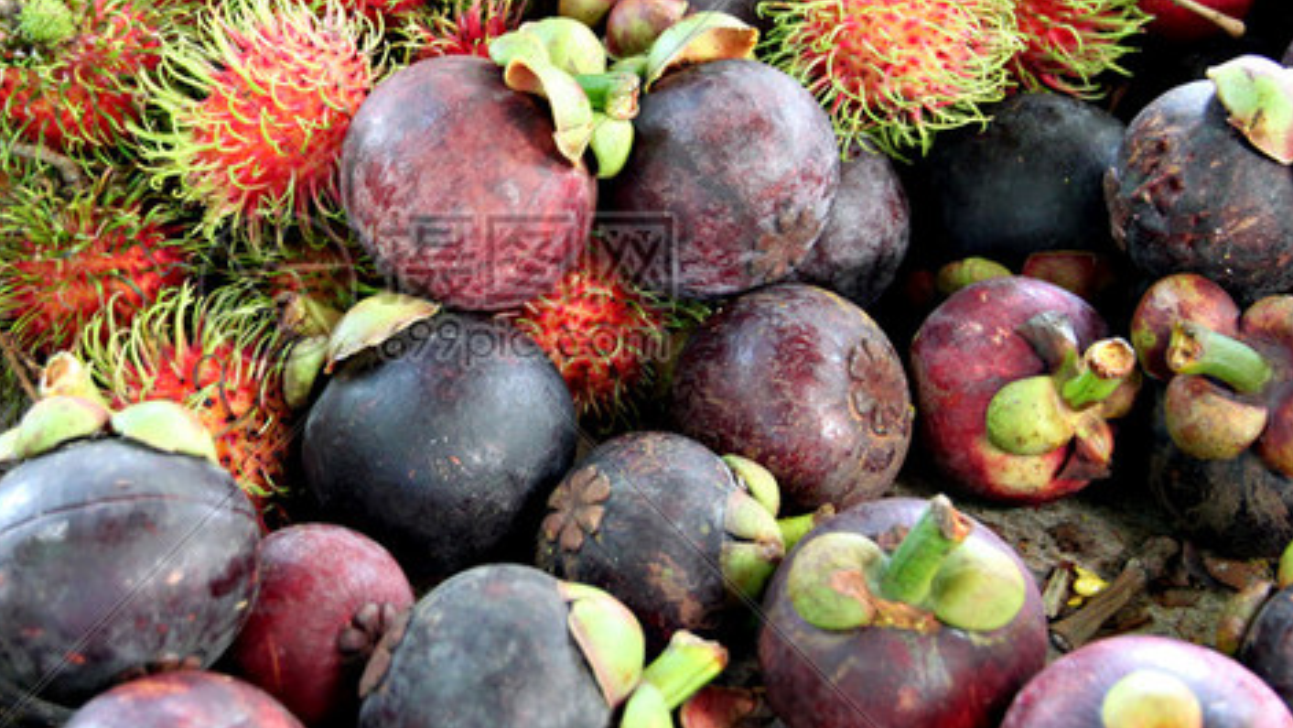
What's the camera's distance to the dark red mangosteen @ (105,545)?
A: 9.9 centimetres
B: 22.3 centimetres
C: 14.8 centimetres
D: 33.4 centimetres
D
